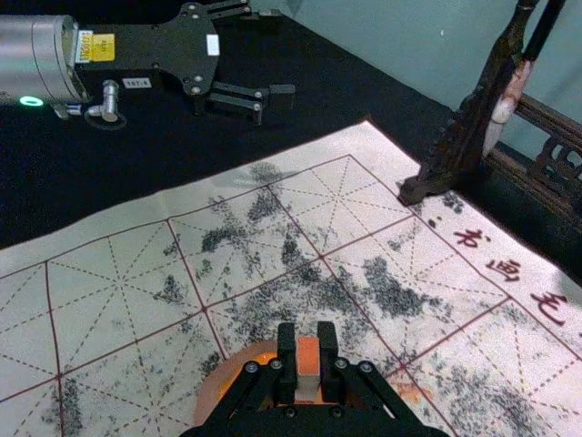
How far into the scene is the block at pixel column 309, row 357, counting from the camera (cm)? 15.0 centimetres.
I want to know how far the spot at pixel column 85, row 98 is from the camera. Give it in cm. 25.6 centimetres.
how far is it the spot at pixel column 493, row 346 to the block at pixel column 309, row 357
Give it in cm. 15.3 centimetres.
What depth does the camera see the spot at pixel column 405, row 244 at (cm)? 29.5 centimetres.
